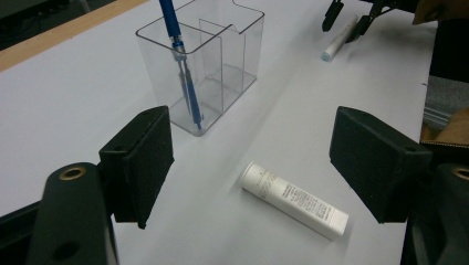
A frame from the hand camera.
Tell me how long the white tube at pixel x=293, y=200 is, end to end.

Best guess, 8.9 centimetres.

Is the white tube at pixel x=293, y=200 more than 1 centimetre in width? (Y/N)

Y

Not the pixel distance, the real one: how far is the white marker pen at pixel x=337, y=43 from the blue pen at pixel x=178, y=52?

My estimate is 28.0 centimetres.

